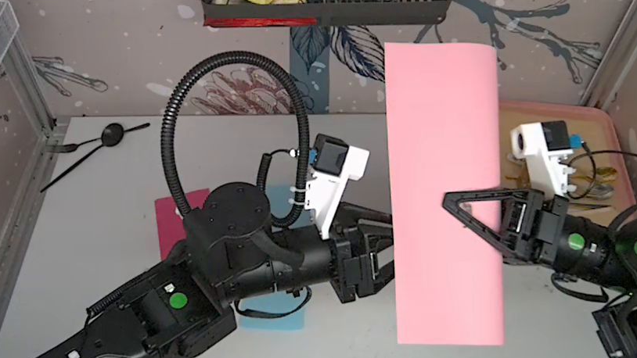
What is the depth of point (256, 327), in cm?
92.1
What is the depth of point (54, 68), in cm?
118.8
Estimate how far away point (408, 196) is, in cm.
55.1
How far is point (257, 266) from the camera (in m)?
0.497
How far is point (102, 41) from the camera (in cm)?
111.9
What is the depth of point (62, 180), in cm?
113.7
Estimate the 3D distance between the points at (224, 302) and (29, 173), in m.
0.868
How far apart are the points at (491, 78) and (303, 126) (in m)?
0.225
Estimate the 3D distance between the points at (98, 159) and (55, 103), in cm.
18.3
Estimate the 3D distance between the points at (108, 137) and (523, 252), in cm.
90.4
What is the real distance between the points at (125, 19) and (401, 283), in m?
0.826
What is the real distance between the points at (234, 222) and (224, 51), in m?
0.137
